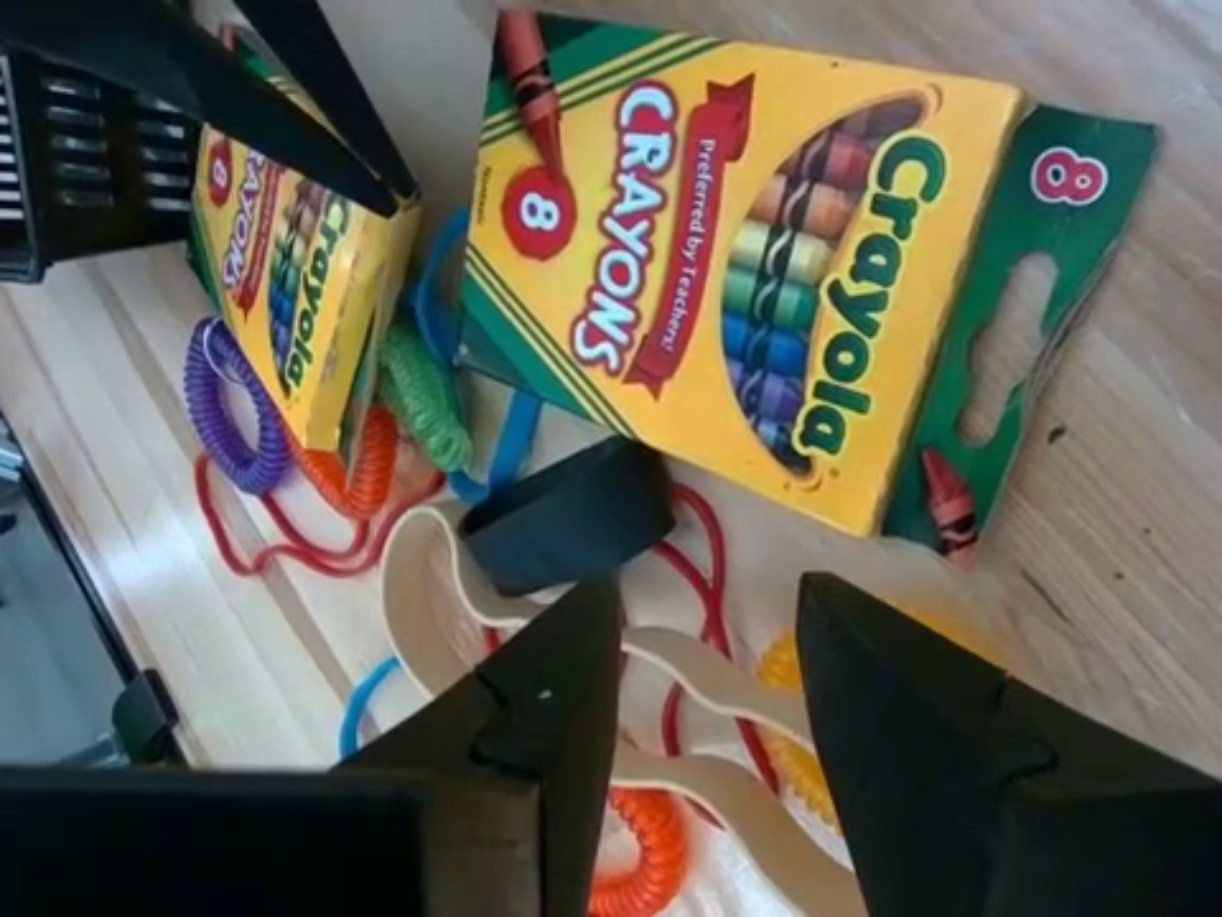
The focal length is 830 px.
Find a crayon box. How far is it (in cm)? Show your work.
Position in the image: (737, 284)
Opposite edges: (717, 472), (838, 56)
Size in pixels = √((838 - 717)² + (472 - 56)²) = 433 px
Real size ≈ 6.9 cm
Distance = focal length × real size / size in pixels = 830 × 6.9 / 433 = 13.2 cm
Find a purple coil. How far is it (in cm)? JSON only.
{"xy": [255, 469], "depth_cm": 25.6}
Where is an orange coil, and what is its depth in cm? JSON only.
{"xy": [357, 497], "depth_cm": 22.2}
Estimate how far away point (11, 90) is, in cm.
21.3
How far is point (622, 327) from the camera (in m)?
0.15
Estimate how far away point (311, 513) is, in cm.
25.3
